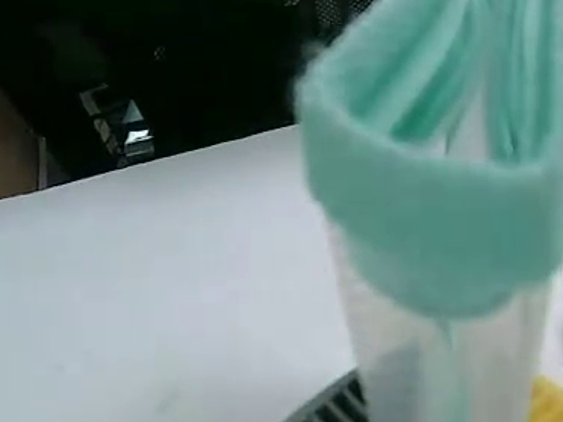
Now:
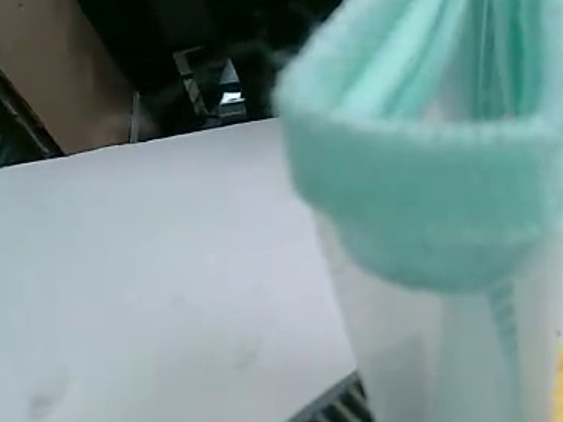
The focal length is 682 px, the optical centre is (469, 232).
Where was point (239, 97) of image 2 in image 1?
[146, 135]
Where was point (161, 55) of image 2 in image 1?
[65, 97]
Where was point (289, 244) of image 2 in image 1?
[204, 284]
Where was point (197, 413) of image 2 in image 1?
out of view
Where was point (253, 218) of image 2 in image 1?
[165, 261]
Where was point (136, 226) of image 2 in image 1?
[42, 281]
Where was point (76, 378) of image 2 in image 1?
out of view
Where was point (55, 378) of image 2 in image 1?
out of view
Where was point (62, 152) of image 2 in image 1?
out of view
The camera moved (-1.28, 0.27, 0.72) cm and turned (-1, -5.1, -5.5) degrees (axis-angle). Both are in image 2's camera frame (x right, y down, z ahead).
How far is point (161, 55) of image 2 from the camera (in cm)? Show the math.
Match in image 1: (65, 97)
Lens distortion: small
With the camera's turn undone = (65, 97) rotated by (1, 5.1, 5.5) degrees = (156, 57)
Shift in x = 156 - 161 = -5 px, too small to triangulate
Depth ≈ 144.5 cm
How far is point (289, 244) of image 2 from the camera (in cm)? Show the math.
Match in image 1: (204, 284)
Lens distortion: small
With the camera's turn undone = (204, 284) rotated by (1, 5.1, 5.5) degrees = (269, 249)
Shift in x = 269 - 289 = -20 px
Pixels from centre = 269 - 469 = -200 px
Depth = (focal length · move right - pixels from centre · move ahead) / shift = (682 · (-1.28) - (-200) · 0.72) / (-20) = (-872.96 - (-144)) / (-20) = -728.96 / (-20) = 36.4 cm
